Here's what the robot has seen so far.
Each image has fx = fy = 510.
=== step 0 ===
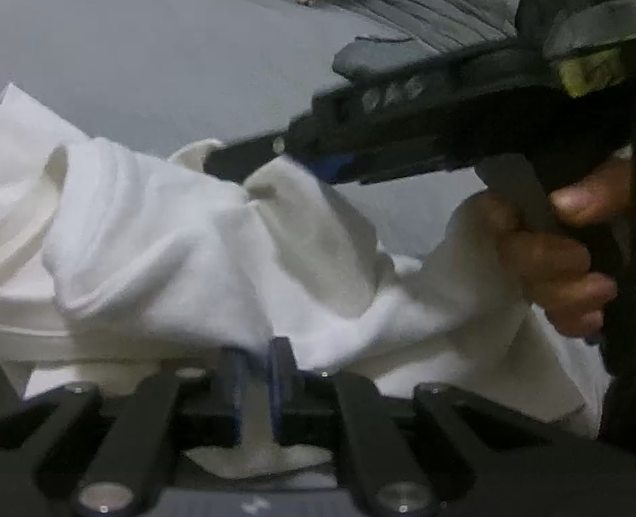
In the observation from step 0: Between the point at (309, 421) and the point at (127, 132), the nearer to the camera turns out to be the point at (309, 421).
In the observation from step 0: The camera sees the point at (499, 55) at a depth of 15.1cm.
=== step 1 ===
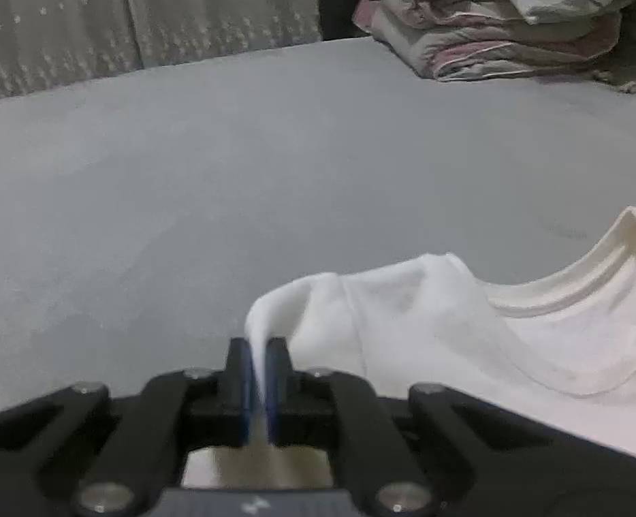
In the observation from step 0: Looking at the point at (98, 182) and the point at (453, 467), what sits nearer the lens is the point at (453, 467).
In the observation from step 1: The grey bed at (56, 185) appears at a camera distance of 59.1cm.
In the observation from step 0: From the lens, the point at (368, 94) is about 16.4cm away.
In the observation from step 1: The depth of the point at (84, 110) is 96.0cm.
